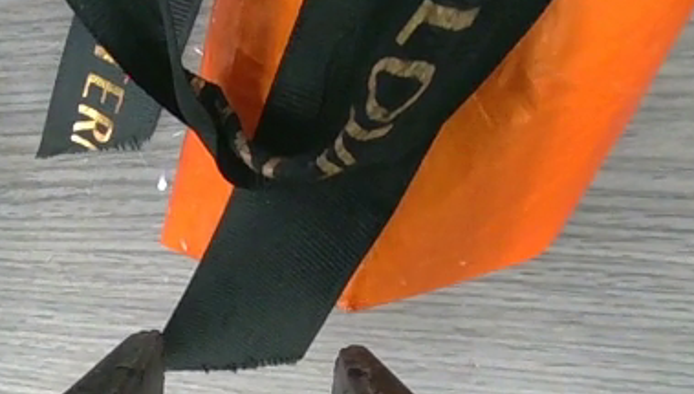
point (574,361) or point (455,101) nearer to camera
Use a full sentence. Looking at point (574,361) and point (455,101), what sits nearer the lens is point (455,101).
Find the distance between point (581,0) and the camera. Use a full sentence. The distance from the camera to point (581,0) is 0.103m.
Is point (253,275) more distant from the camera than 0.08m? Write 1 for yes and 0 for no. 1
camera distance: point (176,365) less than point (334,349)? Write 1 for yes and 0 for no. 1
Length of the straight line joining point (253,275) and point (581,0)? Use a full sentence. The actual distance between point (253,275) and point (581,0) is close to 0.066m.
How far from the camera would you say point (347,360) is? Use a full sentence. The z-distance from the camera to point (347,360) is 0.131m.
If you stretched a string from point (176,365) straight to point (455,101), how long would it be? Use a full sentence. In the real scene, point (176,365) and point (455,101) are separated by 0.083m, point to point.
